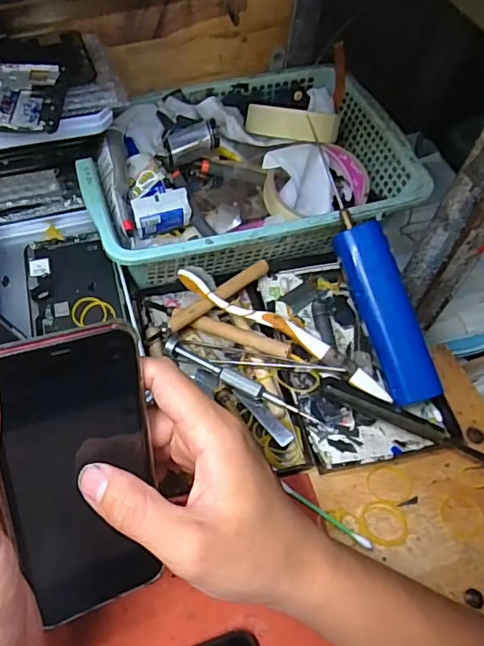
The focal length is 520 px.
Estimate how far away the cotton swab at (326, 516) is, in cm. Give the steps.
Edge pixels: (281, 486), (373, 549)
Real span across the line of sight ~ 7.3 cm
Apparent span = sqrt((373 - 281)**2 + (549 - 486)**2) = 112 px
Distance from the camera = focal length * real span / apparent span = 520 * 7.3 / 112 = 33.9 cm
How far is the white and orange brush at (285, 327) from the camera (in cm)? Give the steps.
Edge pixels: (177, 272), (391, 398)
Real span across the line of sight ~ 19.1 cm
Apparent span = sqrt((391 - 177)**2 + (398 - 272)**2) = 248 px
Distance from the camera = focal length * real span / apparent span = 520 * 19.1 / 248 = 40.0 cm
